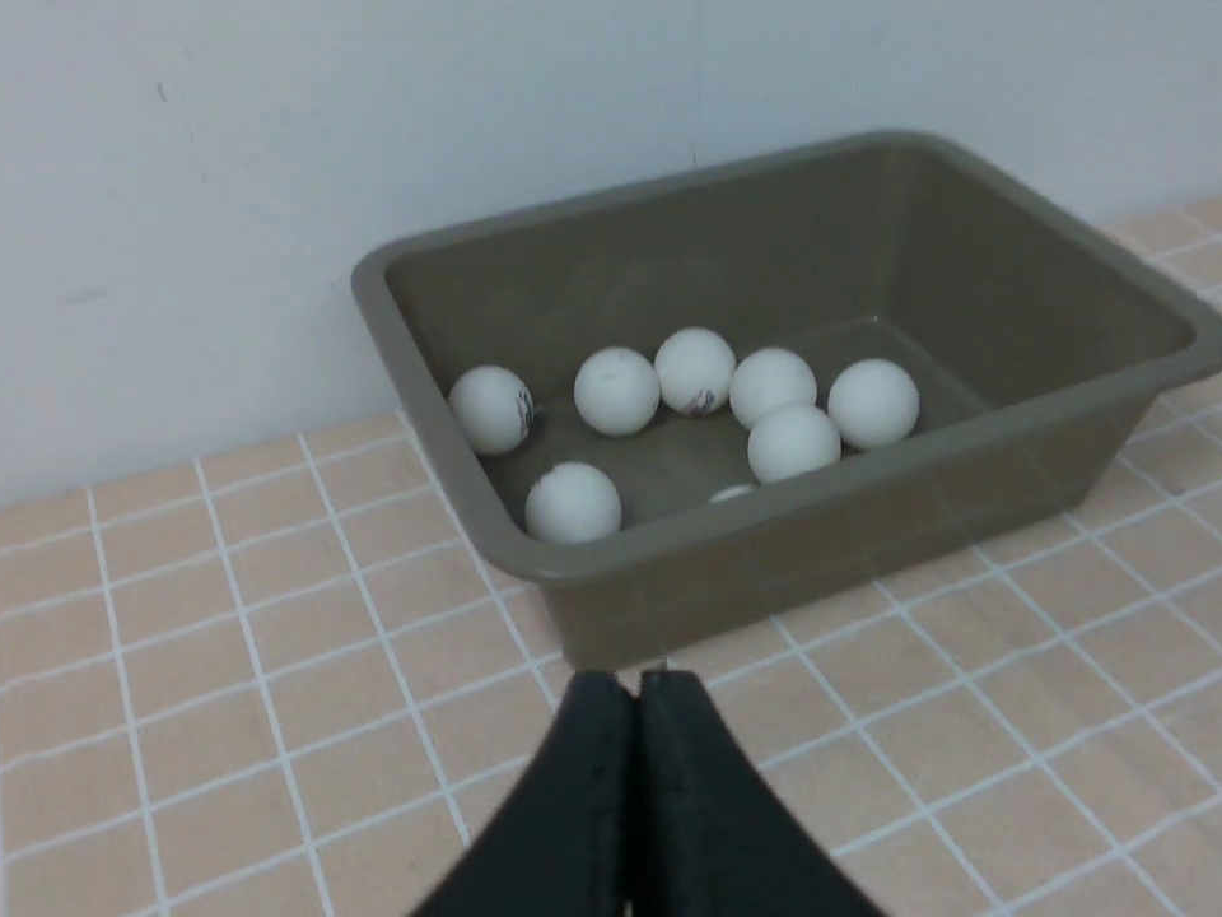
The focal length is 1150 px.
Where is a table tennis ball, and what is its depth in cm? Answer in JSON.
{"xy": [875, 390], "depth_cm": 51.0}
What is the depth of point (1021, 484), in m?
0.454
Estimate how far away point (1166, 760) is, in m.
0.403
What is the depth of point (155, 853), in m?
0.386
